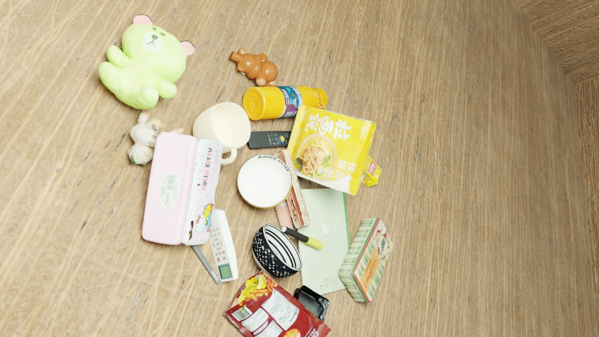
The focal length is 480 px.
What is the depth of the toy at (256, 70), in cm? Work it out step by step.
Opposite edges: (231, 52), (274, 84)
Actual size across the line of sight ~ 12.9 cm
Size in pixels = sqrt((274 - 231)**2 + (84 - 52)**2) = 54 px
Distance = focal length * actual size / size in pixels = 480 * 12.9 / 54 = 114.7 cm
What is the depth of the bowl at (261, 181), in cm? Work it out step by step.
Opposite edges: (263, 154), (263, 209)
Actual size across the line of sight ~ 11.9 cm
Size in pixels = 209 - 154 = 55 px
Distance = focal length * actual size / size in pixels = 480 * 11.9 / 55 = 103.9 cm
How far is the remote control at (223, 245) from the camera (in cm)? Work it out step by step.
Opposite edges: (213, 210), (232, 280)
Actual size across the line of sight ~ 14.5 cm
Size in pixels = sqrt((232 - 213)**2 + (280 - 210)**2) = 73 px
Distance = focal length * actual size / size in pixels = 480 * 14.5 / 73 = 95.3 cm
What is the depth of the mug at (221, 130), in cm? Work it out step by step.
Opposite edges: (196, 117), (236, 157)
Actual size across the line of sight ~ 11.6 cm
Size in pixels = sqrt((236 - 196)**2 + (157 - 117)**2) = 57 px
Distance = focal length * actual size / size in pixels = 480 * 11.6 / 57 = 97.7 cm
